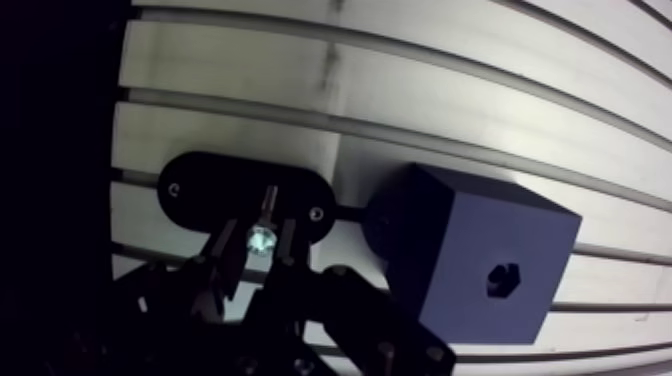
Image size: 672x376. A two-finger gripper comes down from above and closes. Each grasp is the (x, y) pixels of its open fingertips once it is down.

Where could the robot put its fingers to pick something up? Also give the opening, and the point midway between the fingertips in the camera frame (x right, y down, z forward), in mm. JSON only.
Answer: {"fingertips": [[424, 323], [472, 167]], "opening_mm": 89, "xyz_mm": [60, 27, 190]}

